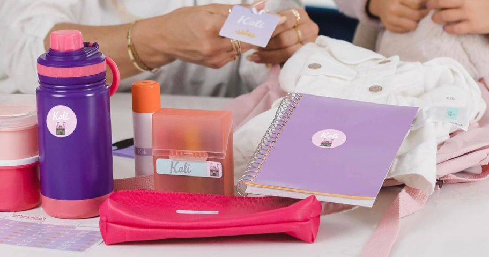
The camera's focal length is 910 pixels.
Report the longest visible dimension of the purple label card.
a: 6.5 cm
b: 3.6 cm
a

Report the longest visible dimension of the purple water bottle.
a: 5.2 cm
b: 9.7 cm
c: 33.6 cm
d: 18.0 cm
d

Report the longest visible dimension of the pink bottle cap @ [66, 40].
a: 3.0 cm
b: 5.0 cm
a

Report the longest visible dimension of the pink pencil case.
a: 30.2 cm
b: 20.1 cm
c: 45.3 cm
b

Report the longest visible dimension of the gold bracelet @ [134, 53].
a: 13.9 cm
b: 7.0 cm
b

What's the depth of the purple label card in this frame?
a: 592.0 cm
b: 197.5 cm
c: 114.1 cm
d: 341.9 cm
c

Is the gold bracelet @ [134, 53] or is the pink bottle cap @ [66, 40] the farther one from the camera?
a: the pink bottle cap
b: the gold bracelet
b

